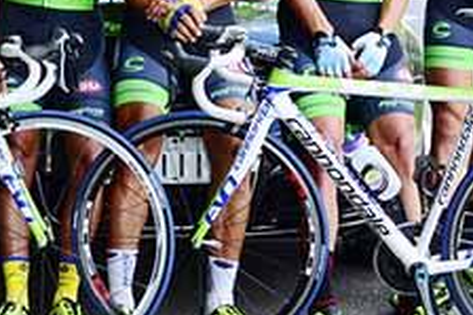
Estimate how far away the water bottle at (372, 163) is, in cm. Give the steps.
Opposite edges: (346, 136), (395, 195)
Physical size ~ 24.1 cm
Size in the image = sqrt((395 - 346)**2 + (195 - 136)**2) = 77 px
Focal length ~ 1160 px
Distance from the camera = focal length * physical size / size in the image = 1160 * 24.1 / 77 = 363.1 cm
